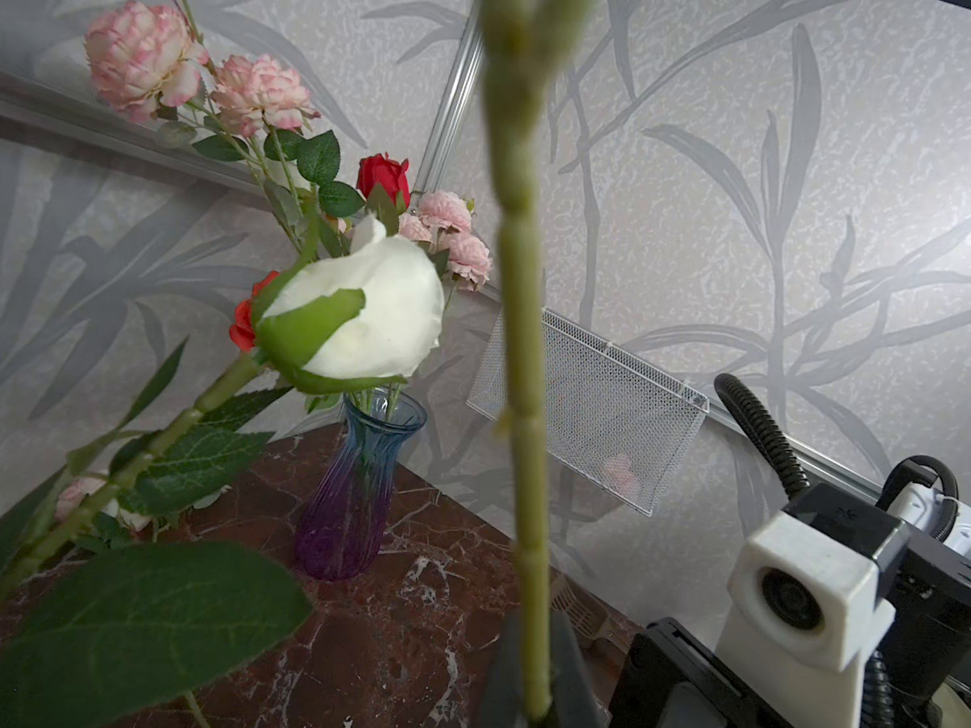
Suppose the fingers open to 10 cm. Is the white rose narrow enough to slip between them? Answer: Yes.
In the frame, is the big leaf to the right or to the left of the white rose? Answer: left
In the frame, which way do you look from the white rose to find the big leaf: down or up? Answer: down
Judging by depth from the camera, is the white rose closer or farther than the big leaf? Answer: farther
